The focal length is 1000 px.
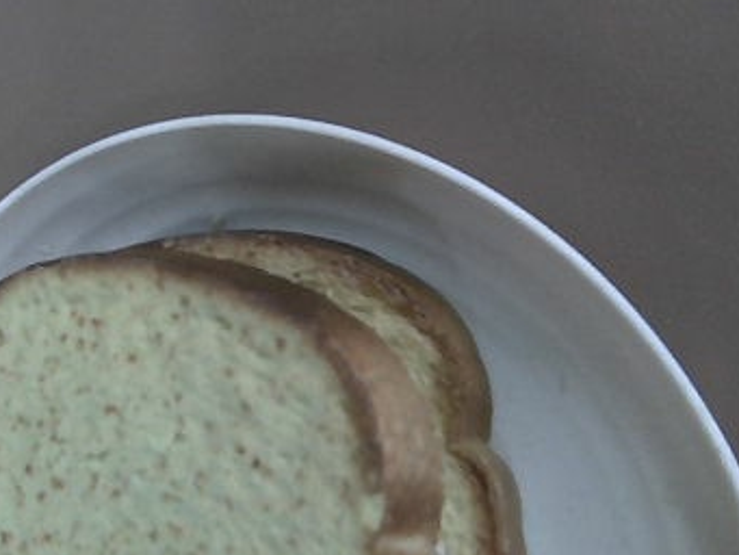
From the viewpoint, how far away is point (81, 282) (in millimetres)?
164

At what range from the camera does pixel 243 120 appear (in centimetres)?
18.5

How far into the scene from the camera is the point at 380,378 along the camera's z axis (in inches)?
5.96

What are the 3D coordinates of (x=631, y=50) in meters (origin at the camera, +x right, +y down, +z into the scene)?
(0.047, -0.041, 0.186)

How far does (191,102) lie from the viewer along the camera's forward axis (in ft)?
0.72

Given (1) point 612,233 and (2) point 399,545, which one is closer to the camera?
(2) point 399,545

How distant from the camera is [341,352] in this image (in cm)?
14.8

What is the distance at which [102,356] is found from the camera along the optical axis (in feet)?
0.54

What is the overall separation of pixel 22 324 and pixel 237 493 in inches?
1.93

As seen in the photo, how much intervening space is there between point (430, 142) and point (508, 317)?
38 millimetres

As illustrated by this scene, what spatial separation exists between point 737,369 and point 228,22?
123 mm

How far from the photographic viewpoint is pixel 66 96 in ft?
0.76

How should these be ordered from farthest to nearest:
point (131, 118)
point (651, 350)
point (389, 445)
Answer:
point (131, 118), point (651, 350), point (389, 445)

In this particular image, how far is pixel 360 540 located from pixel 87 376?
53mm

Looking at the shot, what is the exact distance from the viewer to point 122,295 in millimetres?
161

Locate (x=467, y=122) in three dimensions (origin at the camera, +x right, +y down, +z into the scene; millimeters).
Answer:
(19, -30, 198)

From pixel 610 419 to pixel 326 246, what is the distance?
0.199 ft

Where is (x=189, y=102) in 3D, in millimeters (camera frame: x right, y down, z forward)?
(-40, -39, 220)

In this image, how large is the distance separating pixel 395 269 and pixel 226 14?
0.07 metres

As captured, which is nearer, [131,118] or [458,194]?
[458,194]

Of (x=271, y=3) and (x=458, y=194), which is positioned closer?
(x=458, y=194)

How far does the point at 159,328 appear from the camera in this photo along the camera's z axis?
158 millimetres

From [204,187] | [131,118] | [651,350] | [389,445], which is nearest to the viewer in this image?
[389,445]
